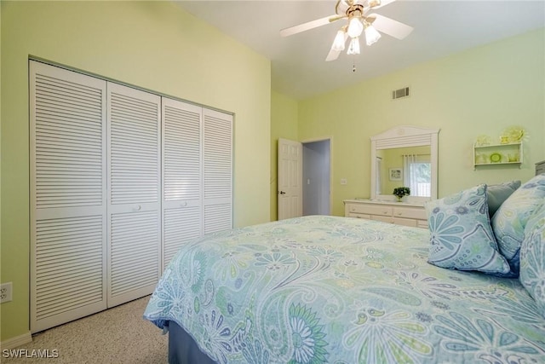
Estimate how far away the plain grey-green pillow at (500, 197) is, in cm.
106.1
